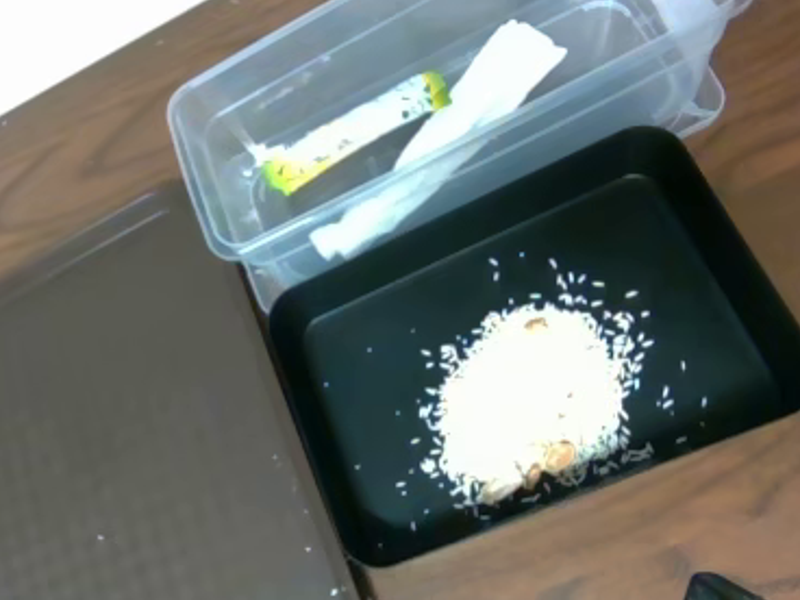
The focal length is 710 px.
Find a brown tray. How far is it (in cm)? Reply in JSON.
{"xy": [131, 518], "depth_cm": 49.8}
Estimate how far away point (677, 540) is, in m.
0.389
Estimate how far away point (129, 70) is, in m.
0.605
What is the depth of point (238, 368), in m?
0.498
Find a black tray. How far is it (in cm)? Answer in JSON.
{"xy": [618, 214], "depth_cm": 44.1}
